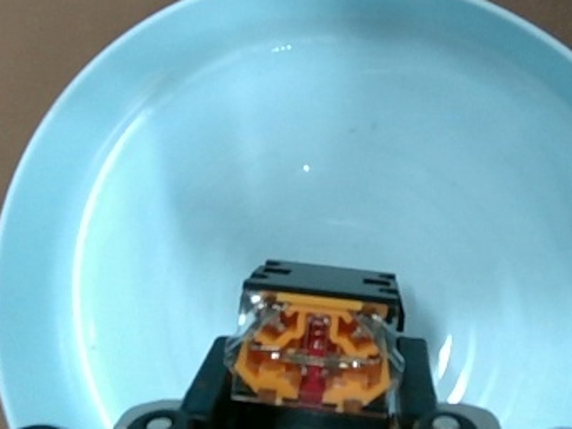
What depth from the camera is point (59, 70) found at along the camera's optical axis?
194 mm

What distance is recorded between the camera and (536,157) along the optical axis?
0.503ft

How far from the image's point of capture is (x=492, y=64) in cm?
14.9

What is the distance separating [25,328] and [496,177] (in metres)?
0.136

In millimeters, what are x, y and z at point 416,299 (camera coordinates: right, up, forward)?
(34, -22, 170)

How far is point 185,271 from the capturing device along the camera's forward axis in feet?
0.609

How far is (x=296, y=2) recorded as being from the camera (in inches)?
6.15

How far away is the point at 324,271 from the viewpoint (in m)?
0.156

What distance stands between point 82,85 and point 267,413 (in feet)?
0.308

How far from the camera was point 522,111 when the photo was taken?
151 millimetres

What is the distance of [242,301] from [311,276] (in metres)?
0.017

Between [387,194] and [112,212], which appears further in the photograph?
[112,212]

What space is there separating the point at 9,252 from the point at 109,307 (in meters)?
0.031

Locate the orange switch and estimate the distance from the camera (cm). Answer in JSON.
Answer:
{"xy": [317, 349], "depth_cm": 13.8}

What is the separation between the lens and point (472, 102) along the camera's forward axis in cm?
15.5

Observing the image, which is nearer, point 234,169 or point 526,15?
point 526,15

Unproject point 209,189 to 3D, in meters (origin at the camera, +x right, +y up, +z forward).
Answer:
(-0.020, 0.007, 0.180)
